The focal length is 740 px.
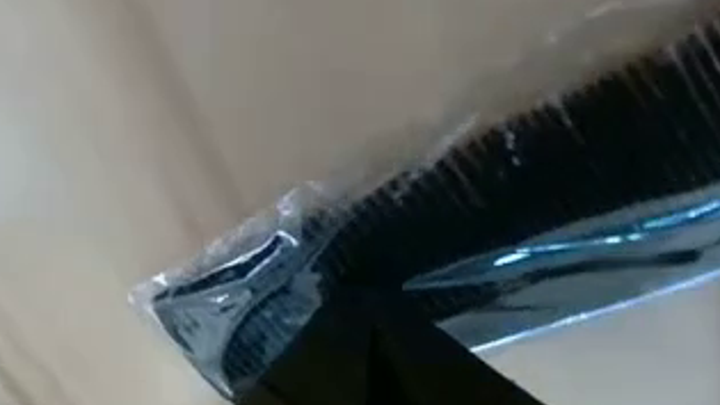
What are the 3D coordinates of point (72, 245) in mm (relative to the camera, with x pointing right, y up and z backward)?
(-48, -7, -120)

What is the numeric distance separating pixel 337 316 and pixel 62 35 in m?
0.052

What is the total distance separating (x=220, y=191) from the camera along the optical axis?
0.350 feet

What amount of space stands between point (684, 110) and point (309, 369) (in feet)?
0.167

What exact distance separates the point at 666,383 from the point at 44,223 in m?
0.099

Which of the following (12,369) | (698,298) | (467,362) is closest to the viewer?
(467,362)

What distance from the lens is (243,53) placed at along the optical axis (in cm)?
9.3

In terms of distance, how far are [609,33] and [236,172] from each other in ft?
0.169

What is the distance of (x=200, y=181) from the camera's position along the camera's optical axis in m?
0.107

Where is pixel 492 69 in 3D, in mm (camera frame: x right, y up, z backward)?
(15, 16, -88)

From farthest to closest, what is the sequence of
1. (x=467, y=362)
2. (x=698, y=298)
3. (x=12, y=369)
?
(x=12, y=369), (x=698, y=298), (x=467, y=362)

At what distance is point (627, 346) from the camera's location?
109mm

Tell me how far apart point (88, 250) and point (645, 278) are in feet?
0.278

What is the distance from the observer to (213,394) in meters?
0.136

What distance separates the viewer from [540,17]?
0.275 ft

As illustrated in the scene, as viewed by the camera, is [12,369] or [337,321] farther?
[12,369]

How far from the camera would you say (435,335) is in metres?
0.087

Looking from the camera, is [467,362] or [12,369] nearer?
[467,362]

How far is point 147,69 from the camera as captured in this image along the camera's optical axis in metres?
0.097

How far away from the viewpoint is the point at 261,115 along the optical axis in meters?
0.098

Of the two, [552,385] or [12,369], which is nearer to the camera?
[552,385]

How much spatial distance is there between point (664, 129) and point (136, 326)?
0.090 meters

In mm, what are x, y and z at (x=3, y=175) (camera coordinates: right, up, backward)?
(-57, 4, -114)
